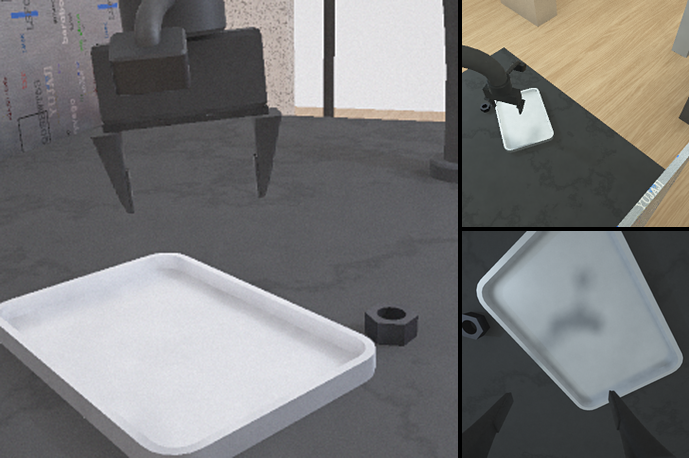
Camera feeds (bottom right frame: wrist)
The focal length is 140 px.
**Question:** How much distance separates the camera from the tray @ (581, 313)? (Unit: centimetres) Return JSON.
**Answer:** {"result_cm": 19.0}

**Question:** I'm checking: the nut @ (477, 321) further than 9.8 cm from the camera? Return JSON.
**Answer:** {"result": true}

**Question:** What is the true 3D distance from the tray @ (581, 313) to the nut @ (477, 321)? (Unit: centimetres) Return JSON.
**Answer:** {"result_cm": 13.8}

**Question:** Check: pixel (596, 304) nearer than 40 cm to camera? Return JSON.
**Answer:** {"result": true}

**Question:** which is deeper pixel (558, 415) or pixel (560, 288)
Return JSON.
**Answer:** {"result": "pixel (558, 415)"}

